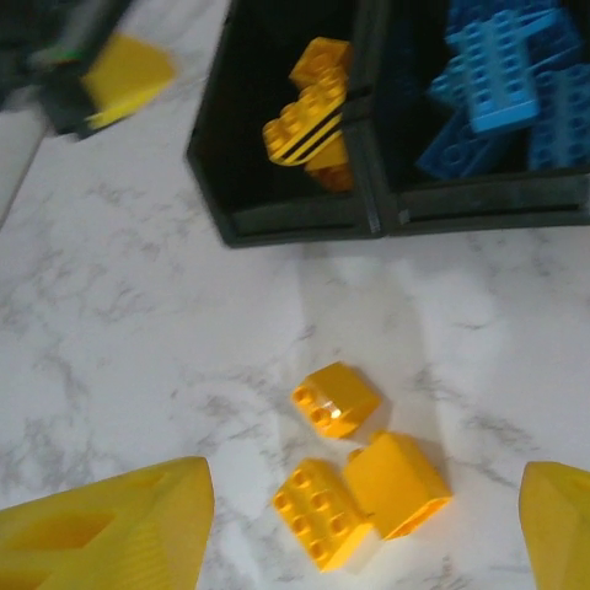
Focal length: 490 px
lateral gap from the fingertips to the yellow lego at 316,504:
left: 1.0 inches
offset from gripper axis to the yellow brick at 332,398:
left: 0.7 inches / down: 3.3 inches
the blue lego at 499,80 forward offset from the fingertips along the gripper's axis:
8.1 inches
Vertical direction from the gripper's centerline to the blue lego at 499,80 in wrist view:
up
